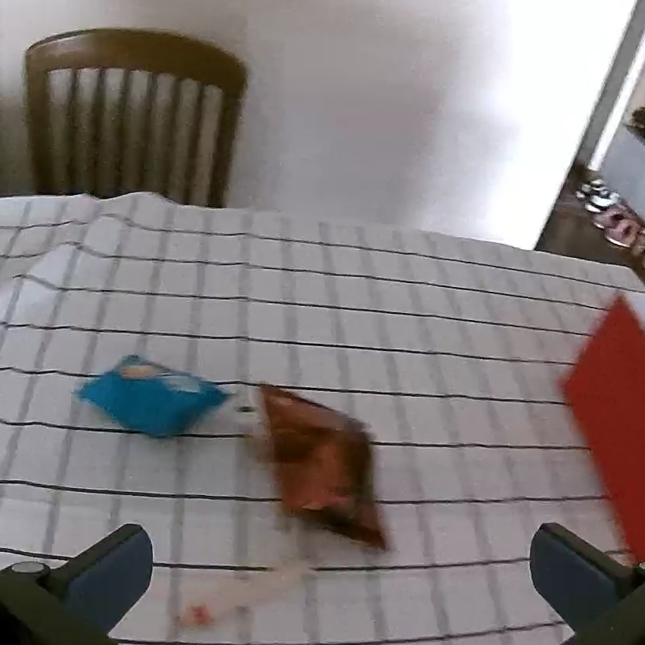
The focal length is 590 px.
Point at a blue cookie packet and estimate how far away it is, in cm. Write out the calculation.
Location: (153, 398)
Edges: (139, 430), (162, 365)
Span in pixels = √((162 − 139)² + (430 − 365)²) = 69 px
True span ≈ 4.4 cm
Distance = focal length × true span ÷ span in pixels = 590 × 4.4 ÷ 69 = 37.6 cm
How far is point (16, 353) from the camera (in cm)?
38.6
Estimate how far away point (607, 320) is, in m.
0.427
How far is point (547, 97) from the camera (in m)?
1.110
